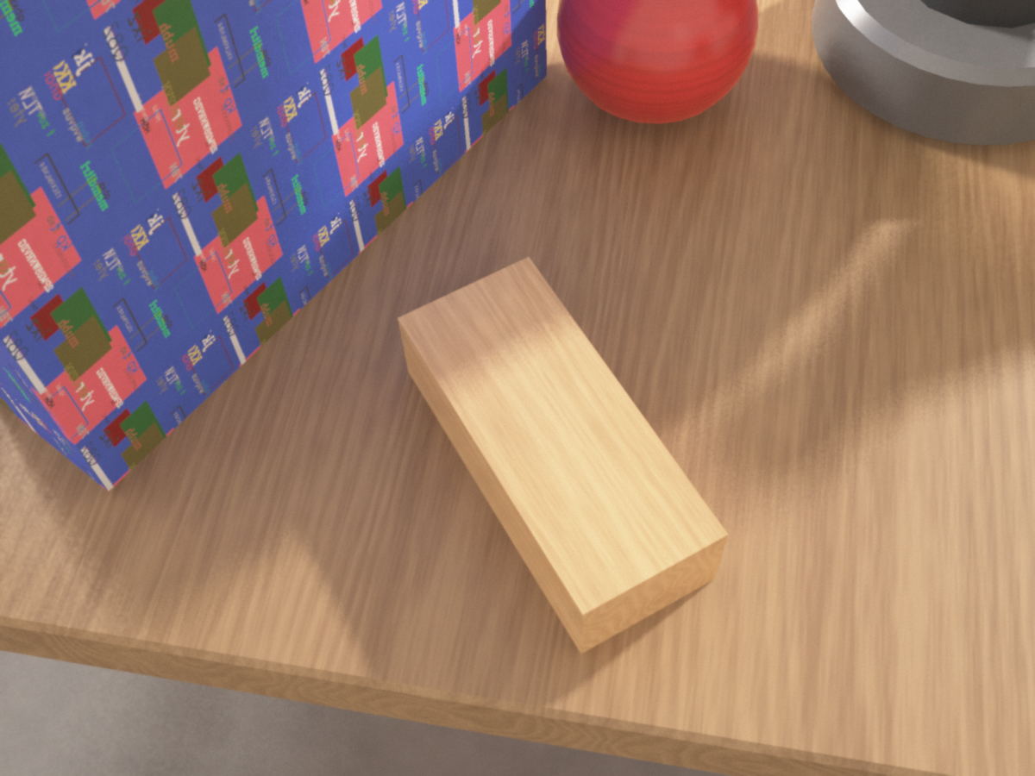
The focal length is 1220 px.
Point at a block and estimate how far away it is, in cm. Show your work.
Position in the image: (561, 453)
Edge pixels: (466, 286), (662, 607)
Apparent size = sqrt((662 - 466)**2 + (607 - 286)**2) = 376 px
Real size ~ 10.7 cm
Distance from the camera = focal length * real size / apparent size = 1220 * 10.7 / 376 = 34.7 cm
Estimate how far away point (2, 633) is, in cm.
34.5
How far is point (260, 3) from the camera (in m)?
0.297
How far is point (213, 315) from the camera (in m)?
0.350
